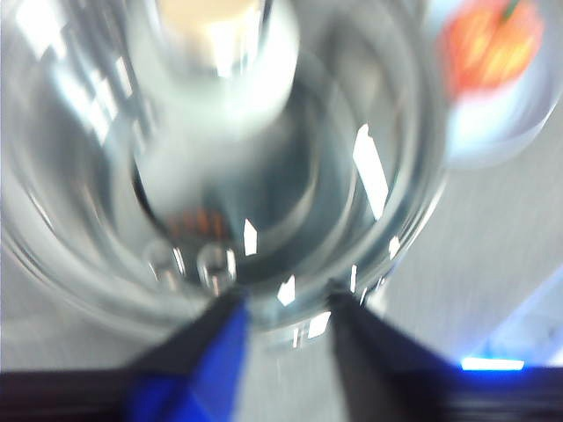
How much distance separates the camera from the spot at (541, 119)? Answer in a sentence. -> That's 370 mm.
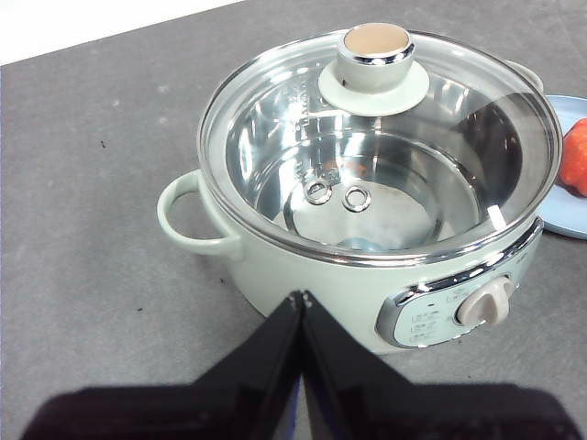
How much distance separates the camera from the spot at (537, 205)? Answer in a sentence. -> That's 229 mm.
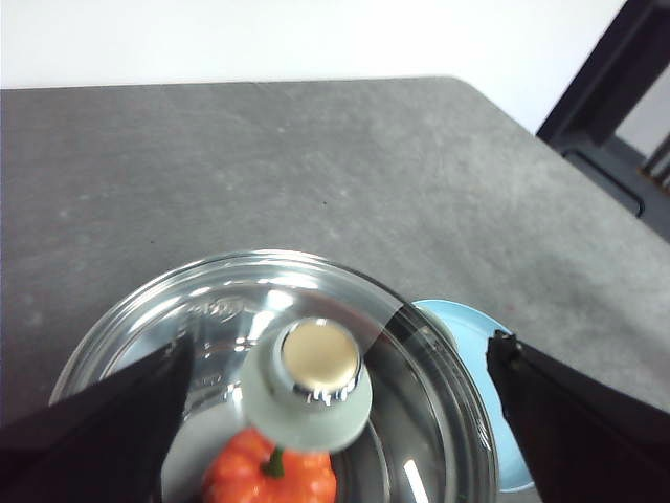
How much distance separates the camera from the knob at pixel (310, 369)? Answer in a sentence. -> That's 225 mm.
